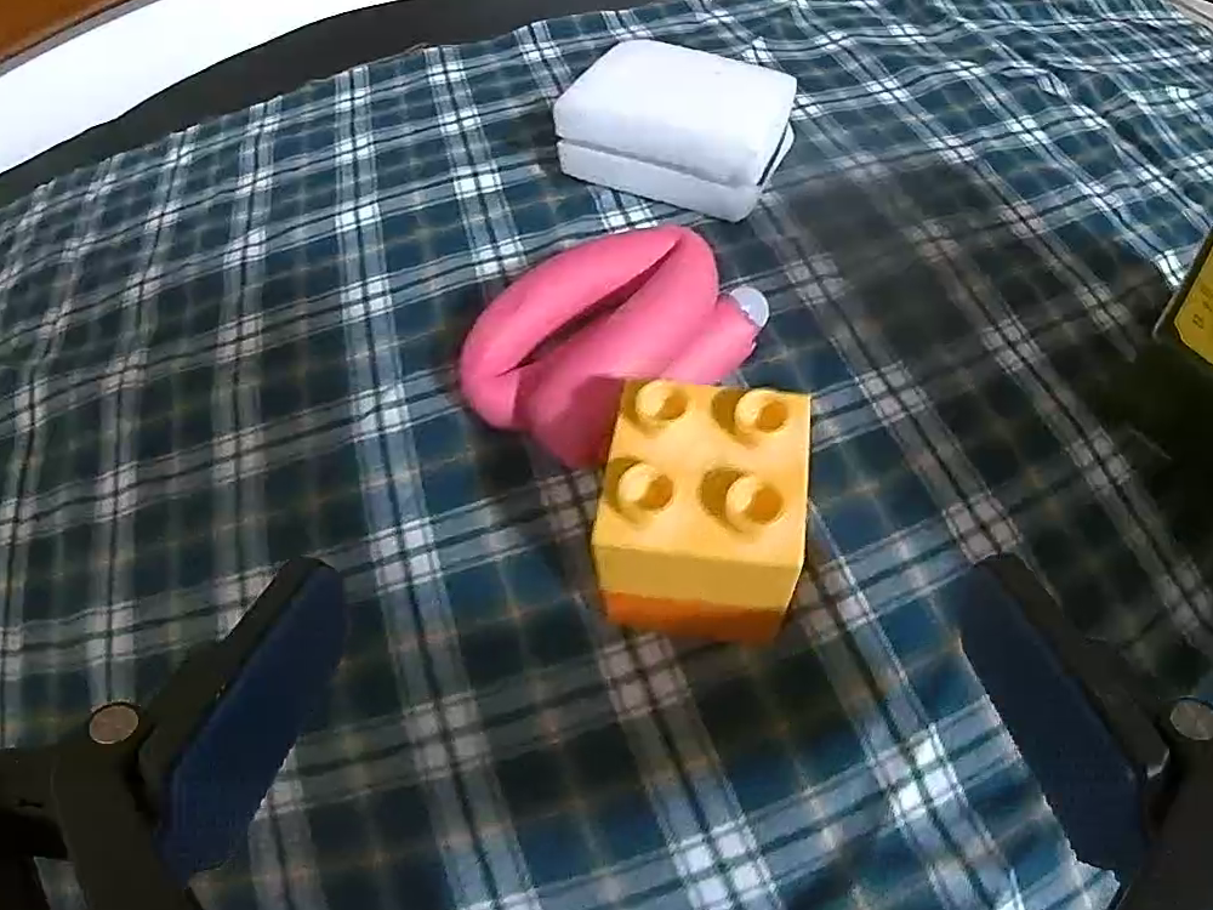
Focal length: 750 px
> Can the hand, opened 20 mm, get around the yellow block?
Nope.
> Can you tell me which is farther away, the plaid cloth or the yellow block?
The plaid cloth.
